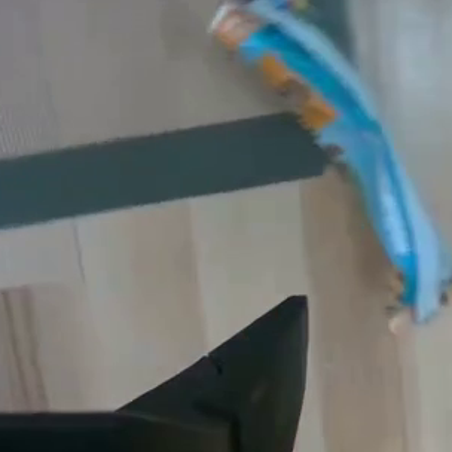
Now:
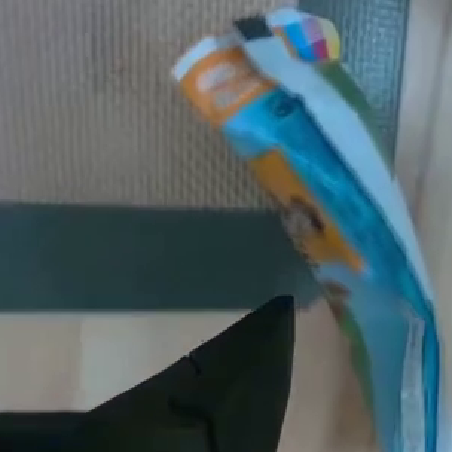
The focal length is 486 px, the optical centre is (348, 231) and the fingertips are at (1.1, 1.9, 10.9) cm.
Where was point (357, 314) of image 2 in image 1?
[352, 163]
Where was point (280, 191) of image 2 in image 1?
[278, 80]
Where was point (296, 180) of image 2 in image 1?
[285, 68]
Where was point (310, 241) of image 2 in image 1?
[301, 110]
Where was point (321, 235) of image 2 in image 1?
[306, 103]
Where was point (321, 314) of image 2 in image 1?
[330, 177]
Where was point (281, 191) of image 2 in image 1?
[279, 79]
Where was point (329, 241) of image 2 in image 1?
[311, 106]
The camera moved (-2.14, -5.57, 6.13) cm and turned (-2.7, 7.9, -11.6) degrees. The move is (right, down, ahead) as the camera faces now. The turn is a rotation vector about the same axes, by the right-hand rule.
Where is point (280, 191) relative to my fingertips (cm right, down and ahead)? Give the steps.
Match in image 1: (278, 80)
Lens distortion: small
Without the rotation = (278, 80) rotated by (2.7, -7.9, 11.6) degrees = (242, 32)
Parallax in y = 32 - 191 = -159 px
Pixels from centre = 32 - 231 = -199 px
Depth = (focal length * move down - pixels from centre * move ahead) / parallax = (486 * (-5.57) - (-199) * 6.13) / (-159) = (-2707.02 - (-1219.87)) / (-159) = -1487.15 / (-159) = 9.4 cm
Right of the camera = (x - centre x) * depth / focal length = (280 - 348) * 9.4 / 486 = -1.3 cm
Down from the camera = (y - centre y) * depth / focal length = (191 - 231) * 9.4 / 486 = -0.8 cm
Offset = (right, down, depth) - fingertips = (-1.3, -0.8, 9.4) - (1.1, 1.9, 10.9) = (-2.4, -2.7, -1.5) cm
Would the fingertips close on that exact spot? no
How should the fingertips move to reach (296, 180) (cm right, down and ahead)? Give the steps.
Match in image 1: (285, 68)
Lens distortion: small
Without the rotation = (285, 68) rotated by (2.7, -7.9, 11.6) degrees = (252, 21)
Parallax in y = 21 - 180 = -159 px
Pixels from centre = 21 - 231 = -210 px
Depth = (focal length * move down - pixels from centre * move ahead) / parallax = (486 * (-5.57) - (-210) * 6.13) / (-159) = (-2707.02 - (-1287.3)) / (-159) = -1419.72 / (-159) = 8.9 cm
Right of the camera = (x - centre x) * depth / focal length = (296 - 348) * 8.9 / 486 = -1.0 cm
Down from the camera = (y - centre y) * depth / focal length = (180 - 231) * 8.9 / 486 = -0.9 cm
Offset = (right, down, depth) - fingertips = (-1.0, -0.9, 8.9) - (1.1, 1.9, 10.9) = (-2.1, -2.8, -2.0) cm
Would the fingertips close on that exact spot? no
